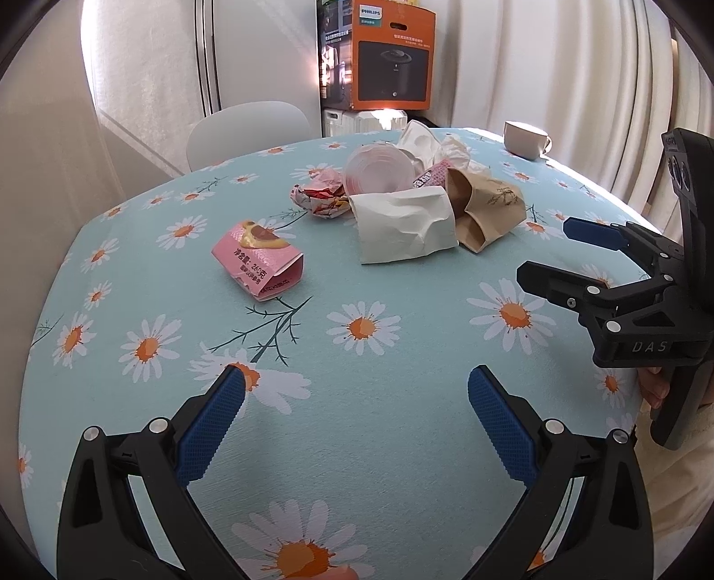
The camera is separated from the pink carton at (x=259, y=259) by 169 mm.
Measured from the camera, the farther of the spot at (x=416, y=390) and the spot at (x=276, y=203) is the spot at (x=276, y=203).
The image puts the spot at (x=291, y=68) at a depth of 882 mm.
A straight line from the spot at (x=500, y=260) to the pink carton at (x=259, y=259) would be 184 mm long.
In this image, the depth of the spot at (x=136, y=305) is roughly 168 mm.
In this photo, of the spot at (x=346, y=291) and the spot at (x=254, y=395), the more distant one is the spot at (x=346, y=291).
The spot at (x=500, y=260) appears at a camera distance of 205 mm.
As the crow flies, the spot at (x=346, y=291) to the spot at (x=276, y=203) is 152 mm.
